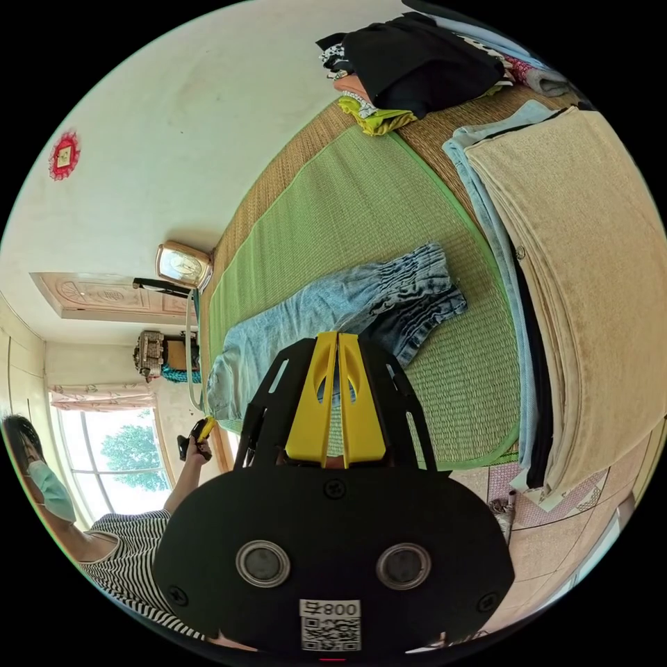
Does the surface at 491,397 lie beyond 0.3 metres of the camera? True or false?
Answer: false
